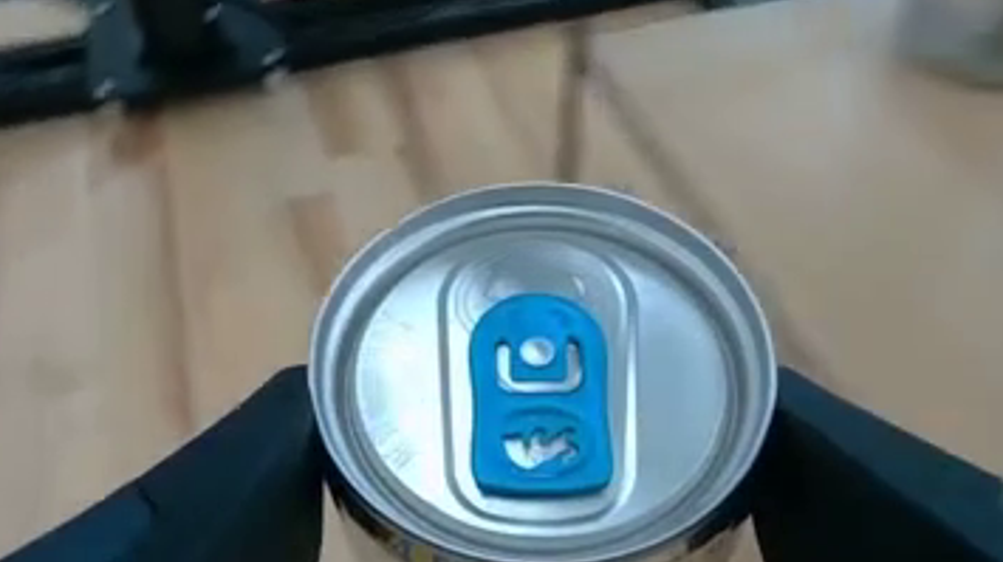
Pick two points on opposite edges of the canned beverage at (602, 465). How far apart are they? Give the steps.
Real size: about 4.1 cm
Edges: (334, 465), (750, 465)
Apparent size = 750 - 334 = 416 px
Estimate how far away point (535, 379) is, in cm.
9.9
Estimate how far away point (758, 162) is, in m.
0.308
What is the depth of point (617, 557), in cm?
8.6
